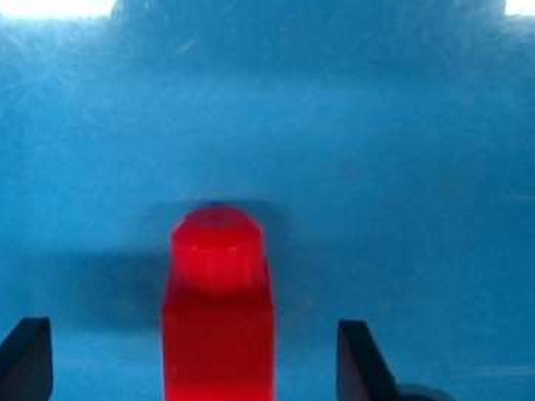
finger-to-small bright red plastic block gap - 20 mm
